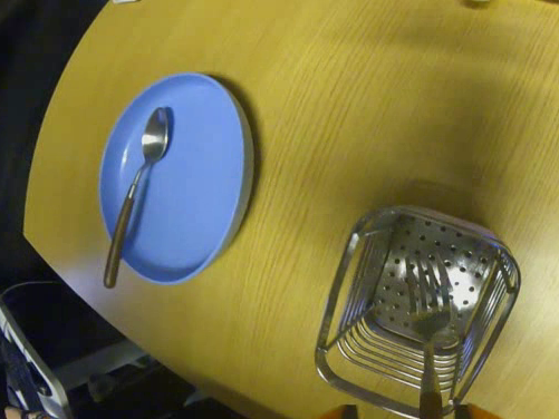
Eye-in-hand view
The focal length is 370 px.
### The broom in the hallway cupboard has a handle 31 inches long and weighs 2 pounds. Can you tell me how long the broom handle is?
31 inches

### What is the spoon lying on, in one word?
Plate

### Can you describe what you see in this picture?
A spoon with a brown handle rests on a blue plate, and a fork is in a metal wire basket, all on a wooden table.

### Would you say the blue plate at x=194, y=192 sits under 21 centimetres away from the camera? Return a boolean.
False

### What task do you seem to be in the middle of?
Putting cutlery in a basket

